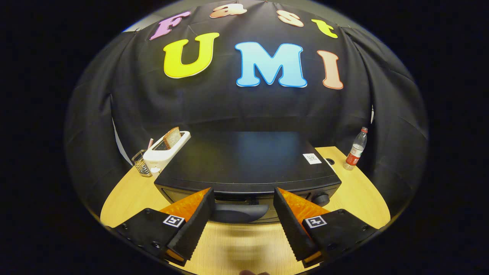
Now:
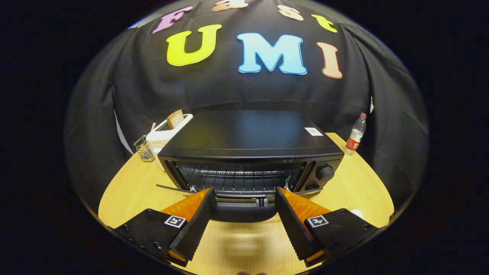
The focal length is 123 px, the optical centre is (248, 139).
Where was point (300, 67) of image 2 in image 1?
[300, 79]
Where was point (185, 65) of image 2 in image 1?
[182, 78]
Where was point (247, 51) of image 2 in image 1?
[246, 63]
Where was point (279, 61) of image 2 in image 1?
[279, 74]
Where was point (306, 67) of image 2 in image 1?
[306, 79]
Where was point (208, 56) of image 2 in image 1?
[205, 68]
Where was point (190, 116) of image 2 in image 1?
[187, 134]
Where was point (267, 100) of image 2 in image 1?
[266, 115]
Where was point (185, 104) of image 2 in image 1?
[182, 119]
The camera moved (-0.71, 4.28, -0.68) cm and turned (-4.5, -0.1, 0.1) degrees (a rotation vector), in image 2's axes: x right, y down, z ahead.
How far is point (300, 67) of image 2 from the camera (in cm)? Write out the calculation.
Match in image 1: (300, 79)
Lens distortion: too large to triangulate
Depth ≈ 47.6 cm
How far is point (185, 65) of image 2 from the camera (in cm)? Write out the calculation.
Match in image 1: (182, 78)
Lens distortion: too large to triangulate
Depth ≈ 43.3 cm
